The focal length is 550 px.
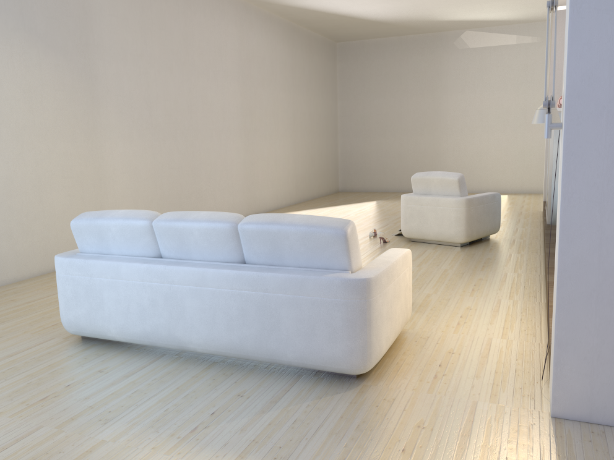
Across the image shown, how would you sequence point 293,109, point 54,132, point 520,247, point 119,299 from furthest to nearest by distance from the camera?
point 293,109 > point 520,247 > point 54,132 > point 119,299

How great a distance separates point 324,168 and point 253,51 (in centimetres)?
392

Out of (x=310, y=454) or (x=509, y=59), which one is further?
(x=509, y=59)

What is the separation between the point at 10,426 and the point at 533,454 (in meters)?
2.27

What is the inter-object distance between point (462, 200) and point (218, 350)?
3.90 meters

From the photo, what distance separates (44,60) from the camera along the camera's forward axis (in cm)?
544

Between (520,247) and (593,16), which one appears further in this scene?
(520,247)

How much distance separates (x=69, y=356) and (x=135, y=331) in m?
0.44

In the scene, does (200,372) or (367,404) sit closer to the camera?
(367,404)

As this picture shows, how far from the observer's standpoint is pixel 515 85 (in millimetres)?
11779

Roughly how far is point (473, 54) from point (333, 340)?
10.8 metres

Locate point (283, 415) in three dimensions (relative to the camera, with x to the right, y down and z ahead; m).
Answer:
(-0.11, 0.86, 2.53)

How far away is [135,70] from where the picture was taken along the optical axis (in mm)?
6669

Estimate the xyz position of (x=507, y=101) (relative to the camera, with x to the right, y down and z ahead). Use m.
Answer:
(4.35, -2.78, 11.89)

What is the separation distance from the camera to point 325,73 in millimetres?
12515

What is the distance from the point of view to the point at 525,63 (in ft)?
38.2

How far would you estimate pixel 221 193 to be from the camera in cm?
860

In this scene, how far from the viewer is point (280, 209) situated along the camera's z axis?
33.9 feet

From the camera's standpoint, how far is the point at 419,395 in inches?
106

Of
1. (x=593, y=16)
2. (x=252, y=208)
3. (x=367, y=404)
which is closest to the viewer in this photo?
(x=593, y=16)

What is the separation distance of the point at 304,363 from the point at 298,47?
30.5 feet

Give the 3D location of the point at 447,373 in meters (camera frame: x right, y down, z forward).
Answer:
(0.75, 0.77, 2.94)

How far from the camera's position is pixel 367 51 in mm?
12881
